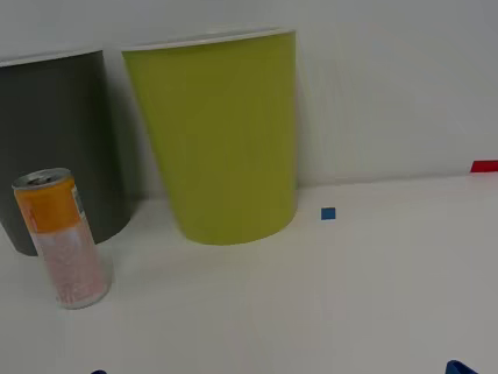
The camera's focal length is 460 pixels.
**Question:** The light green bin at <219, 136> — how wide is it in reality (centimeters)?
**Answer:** Around 17.4 centimeters

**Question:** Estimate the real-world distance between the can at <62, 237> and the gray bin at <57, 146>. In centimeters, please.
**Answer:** Around 14.4 centimeters

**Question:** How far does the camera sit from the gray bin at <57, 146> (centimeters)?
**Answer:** Around 51.3 centimeters

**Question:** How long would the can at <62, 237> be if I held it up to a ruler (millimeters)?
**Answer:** Around 140 millimeters

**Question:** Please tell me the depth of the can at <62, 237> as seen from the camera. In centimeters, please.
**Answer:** Around 42.5 centimeters

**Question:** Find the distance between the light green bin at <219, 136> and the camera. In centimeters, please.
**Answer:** Around 48.0 centimeters

